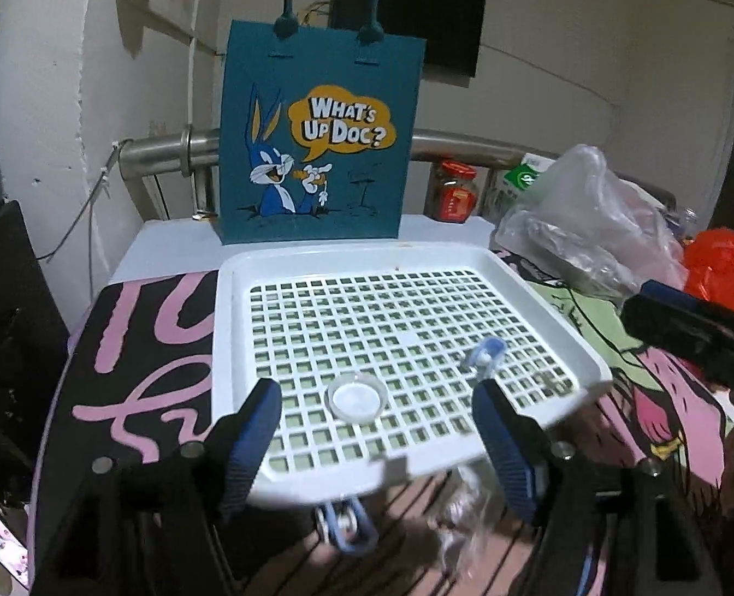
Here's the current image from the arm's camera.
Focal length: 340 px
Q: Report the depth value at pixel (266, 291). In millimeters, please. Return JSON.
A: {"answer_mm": 323}
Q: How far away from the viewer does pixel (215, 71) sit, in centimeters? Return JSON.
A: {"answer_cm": 109.4}
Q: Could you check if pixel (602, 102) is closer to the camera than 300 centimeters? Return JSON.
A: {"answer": true}
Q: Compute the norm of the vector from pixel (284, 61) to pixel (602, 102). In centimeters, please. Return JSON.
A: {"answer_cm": 250.7}
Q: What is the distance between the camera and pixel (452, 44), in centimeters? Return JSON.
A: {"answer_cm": 123.8}
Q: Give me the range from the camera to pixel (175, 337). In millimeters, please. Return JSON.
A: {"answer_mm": 268}
